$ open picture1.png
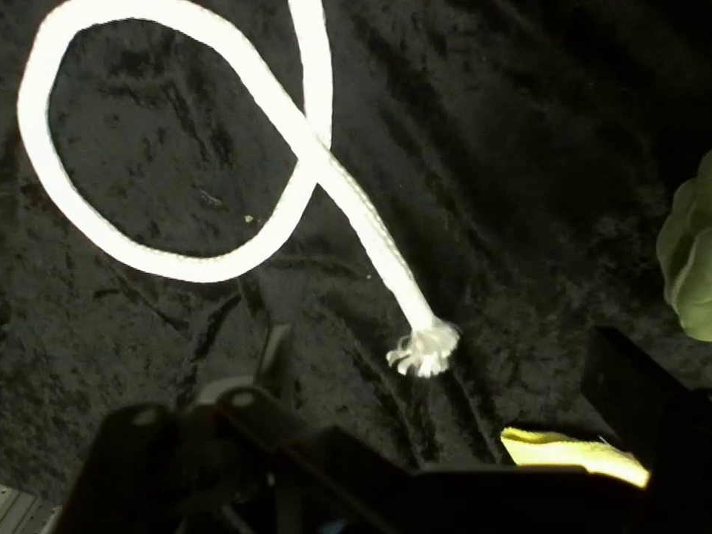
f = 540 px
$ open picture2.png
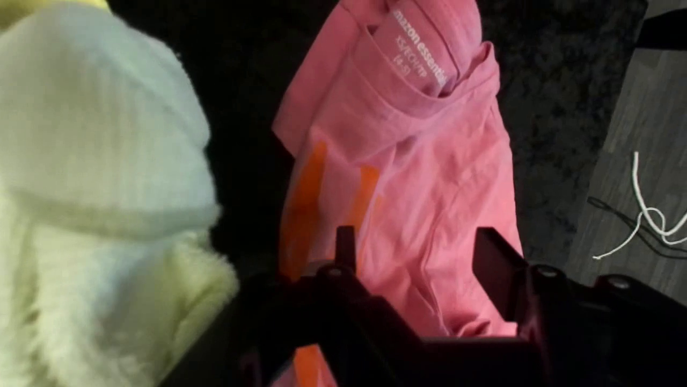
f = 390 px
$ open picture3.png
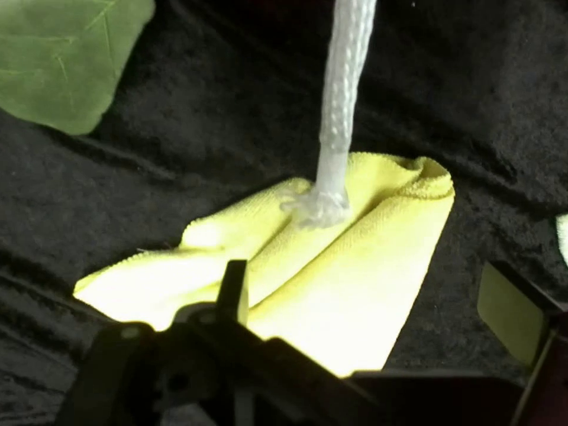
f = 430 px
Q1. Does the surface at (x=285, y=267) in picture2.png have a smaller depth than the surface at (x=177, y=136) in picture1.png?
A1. Yes

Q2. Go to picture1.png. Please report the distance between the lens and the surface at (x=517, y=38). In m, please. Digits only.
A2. 0.236

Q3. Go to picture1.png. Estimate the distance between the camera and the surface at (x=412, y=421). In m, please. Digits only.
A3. 0.327

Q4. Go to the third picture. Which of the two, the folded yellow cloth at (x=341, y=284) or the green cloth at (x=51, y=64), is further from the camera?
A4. folded yellow cloth

